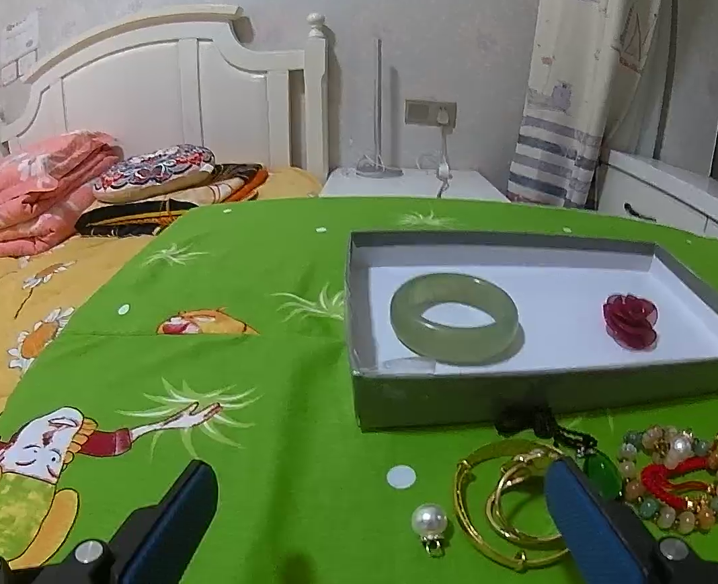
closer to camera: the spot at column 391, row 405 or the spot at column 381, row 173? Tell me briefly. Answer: the spot at column 391, row 405
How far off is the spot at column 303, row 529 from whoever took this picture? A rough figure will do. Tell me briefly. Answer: Roughly 14 cm from the viewpoint.
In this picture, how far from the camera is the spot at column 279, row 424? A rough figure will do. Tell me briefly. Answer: Roughly 19 cm.
